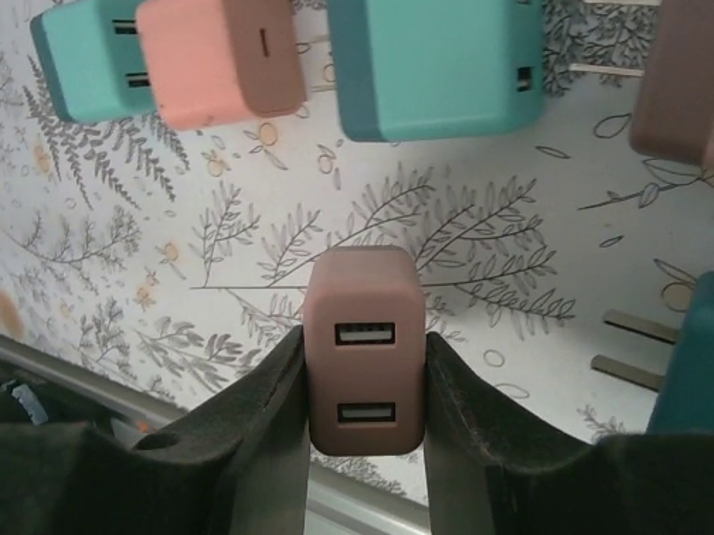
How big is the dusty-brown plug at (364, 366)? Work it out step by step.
Physical size ≈ 5.0 cm
Endpoints: (364, 246), (364, 456)
Size in the image = 456 - 246 = 210 px
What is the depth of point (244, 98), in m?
0.158
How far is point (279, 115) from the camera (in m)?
0.170
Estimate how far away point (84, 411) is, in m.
0.362
